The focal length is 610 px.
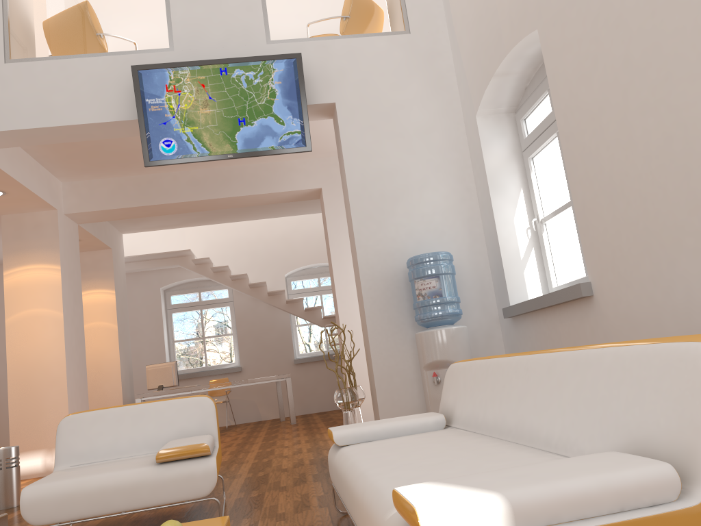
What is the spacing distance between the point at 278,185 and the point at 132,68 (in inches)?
116

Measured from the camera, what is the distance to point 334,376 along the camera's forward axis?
11194mm

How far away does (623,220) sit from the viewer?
10.3 ft

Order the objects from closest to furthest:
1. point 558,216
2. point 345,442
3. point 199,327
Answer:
point 345,442 → point 558,216 → point 199,327

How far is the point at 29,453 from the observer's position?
21.8 ft

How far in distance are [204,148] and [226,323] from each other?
340 inches

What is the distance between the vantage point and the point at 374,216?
17.0 feet

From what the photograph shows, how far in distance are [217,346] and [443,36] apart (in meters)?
9.30

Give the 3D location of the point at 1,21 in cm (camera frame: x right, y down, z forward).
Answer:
(-298, -205, 517)

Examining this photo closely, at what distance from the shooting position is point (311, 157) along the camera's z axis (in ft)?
25.4

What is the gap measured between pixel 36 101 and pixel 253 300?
6.61 metres

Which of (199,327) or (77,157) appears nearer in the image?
(77,157)

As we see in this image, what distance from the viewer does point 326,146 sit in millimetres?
7450

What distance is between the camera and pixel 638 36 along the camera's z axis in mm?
2832

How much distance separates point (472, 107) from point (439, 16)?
1.06 m

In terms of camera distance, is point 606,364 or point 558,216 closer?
point 606,364

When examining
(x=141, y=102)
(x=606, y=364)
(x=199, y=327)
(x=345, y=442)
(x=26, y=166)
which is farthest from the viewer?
(x=199, y=327)

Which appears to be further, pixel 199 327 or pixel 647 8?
pixel 199 327

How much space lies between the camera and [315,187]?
771 cm

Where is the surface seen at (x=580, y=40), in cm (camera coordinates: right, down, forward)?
(126, -122, 333)

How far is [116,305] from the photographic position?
30.3 feet

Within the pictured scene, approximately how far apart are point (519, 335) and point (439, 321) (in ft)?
2.12

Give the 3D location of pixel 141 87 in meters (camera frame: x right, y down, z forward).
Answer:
(-1.70, -1.43, 4.95)
